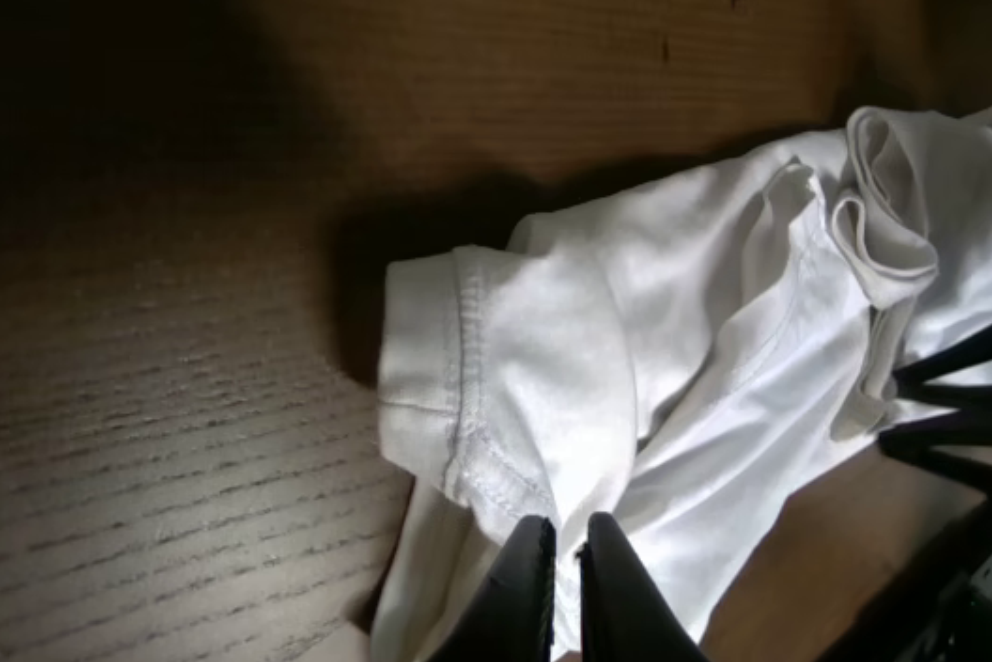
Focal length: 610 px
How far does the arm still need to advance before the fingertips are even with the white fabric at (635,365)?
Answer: 7.9 cm ahead.
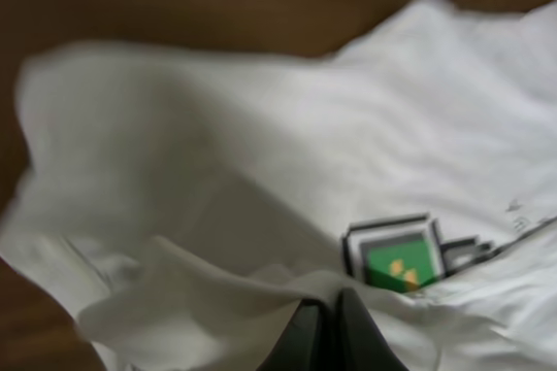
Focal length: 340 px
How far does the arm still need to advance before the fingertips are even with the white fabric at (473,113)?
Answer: 22.0 cm ahead.
